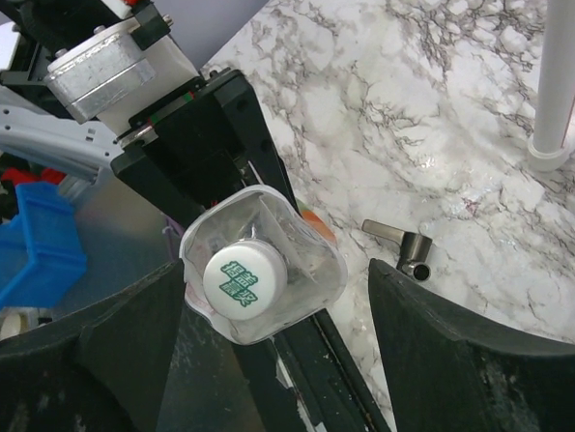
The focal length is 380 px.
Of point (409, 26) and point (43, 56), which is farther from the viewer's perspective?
point (409, 26)

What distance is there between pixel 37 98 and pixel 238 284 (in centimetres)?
27.5

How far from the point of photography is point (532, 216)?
0.386 m

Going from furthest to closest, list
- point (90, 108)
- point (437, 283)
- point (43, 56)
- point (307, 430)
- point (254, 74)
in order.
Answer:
point (254, 74) → point (307, 430) → point (437, 283) → point (43, 56) → point (90, 108)

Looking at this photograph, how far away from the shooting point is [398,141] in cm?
48.4

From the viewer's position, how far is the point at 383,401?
16.29 inches

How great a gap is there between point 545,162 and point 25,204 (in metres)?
0.845

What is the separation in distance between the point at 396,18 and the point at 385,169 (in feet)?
0.750

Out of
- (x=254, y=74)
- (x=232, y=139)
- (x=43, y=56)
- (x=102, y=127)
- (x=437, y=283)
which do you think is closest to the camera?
(x=232, y=139)

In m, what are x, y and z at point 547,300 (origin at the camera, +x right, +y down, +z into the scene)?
(0.252, 0.082, 0.361)

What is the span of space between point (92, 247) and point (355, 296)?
22.27 inches

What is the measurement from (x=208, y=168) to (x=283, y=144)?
0.334m

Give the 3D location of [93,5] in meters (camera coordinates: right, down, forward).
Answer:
(-0.110, -0.120, 0.214)

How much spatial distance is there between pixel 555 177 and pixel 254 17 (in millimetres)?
560

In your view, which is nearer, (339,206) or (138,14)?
(138,14)

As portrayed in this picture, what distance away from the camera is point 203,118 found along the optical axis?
0.225 meters

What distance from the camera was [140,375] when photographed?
103 millimetres

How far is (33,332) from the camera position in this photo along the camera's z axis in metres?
0.081

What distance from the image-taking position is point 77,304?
741 mm

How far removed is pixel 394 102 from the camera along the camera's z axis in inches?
19.74

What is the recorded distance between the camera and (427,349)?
82 mm

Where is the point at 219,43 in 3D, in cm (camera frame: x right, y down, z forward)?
(-13.4, -34.0, 74.7)

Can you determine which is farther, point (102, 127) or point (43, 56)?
point (102, 127)
